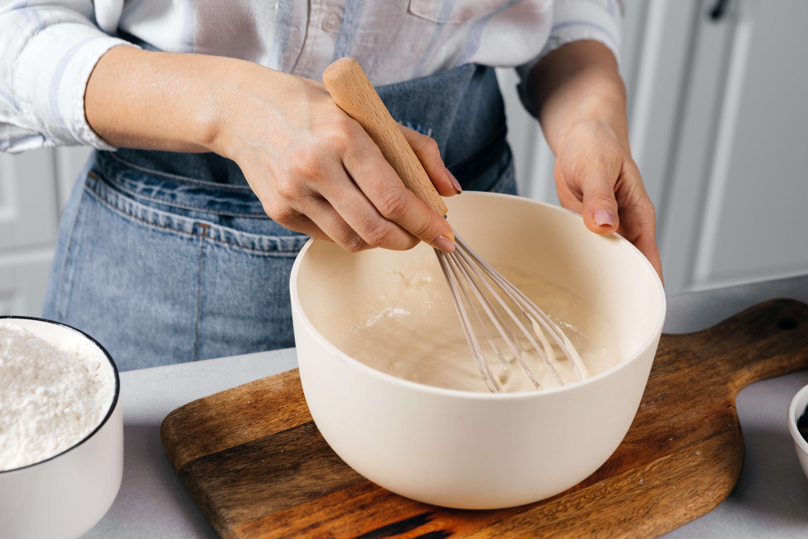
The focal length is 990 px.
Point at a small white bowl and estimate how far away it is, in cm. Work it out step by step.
Position in the image: (481, 422)
Opposite edges: (309, 409), (662, 318)
Size in the image = sqrt((662 - 309)^2 + (409 - 318)^2) = 365 px
Real size ≈ 20.1 cm
Distance = focal length * real size / size in the image = 990 * 20.1 / 365 = 54.5 cm
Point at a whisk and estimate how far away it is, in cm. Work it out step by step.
Position in the image: (463, 257)
Opposite edges: (334, 63), (557, 383)
Size in the image = sqrt((557 - 334)^2 + (383 - 63)^2) = 390 px
Real size ≈ 24.5 cm
Distance = focal length * real size / size in the image = 990 * 24.5 / 390 = 62.2 cm
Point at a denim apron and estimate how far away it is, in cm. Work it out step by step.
Position in the image: (221, 238)
Opposite edges: (44, 313), (502, 112)
Size in the image = sqrt((502 - 44)^2 + (313 - 112)^2) = 500 px
Real size ≈ 41.2 cm
Distance = focal length * real size / size in the image = 990 * 41.2 / 500 = 81.6 cm
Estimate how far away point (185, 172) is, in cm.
79.0
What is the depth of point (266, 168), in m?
0.603
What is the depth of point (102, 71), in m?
0.681
